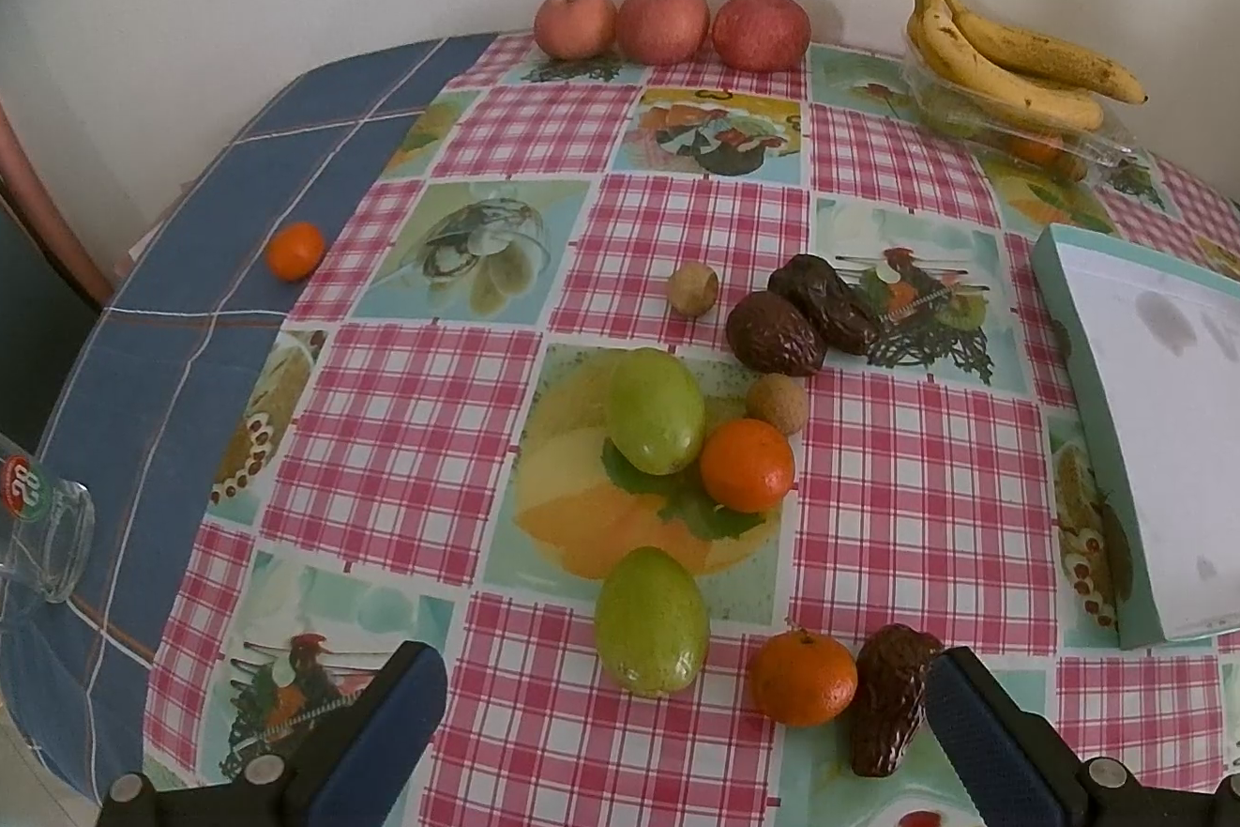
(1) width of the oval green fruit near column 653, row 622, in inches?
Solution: approx. 1.5 in
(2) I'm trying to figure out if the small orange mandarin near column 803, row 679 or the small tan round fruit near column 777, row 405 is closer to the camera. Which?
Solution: the small orange mandarin
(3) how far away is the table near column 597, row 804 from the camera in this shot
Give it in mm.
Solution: approx. 180 mm
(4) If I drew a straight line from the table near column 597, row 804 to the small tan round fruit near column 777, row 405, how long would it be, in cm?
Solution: approx. 16.6 cm
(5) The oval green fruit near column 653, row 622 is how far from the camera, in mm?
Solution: approx. 179 mm
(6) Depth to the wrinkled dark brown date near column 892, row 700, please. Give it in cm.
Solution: approx. 17.6 cm
